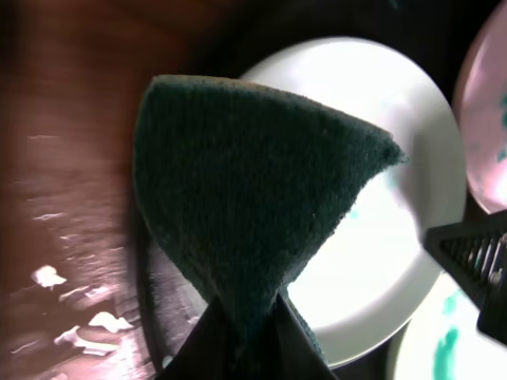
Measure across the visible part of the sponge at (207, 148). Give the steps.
Actual size ≈ 5.8 cm
Opposite edges: (144, 96), (322, 243)
Size in pixels = √((322 − 144)² + (243 − 96)²) = 231 px
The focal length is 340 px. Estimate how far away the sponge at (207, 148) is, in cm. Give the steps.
Distance from the camera = focal length × actual size ÷ size in pixels = 340 × 5.8 ÷ 231 = 8.5 cm
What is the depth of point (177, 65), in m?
0.166
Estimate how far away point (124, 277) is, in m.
0.176
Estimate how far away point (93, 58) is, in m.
0.152
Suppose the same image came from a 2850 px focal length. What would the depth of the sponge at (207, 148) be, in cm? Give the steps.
Distance from the camera = focal length × actual size ÷ size in pixels = 2850 × 5.8 ÷ 231 = 71.6 cm
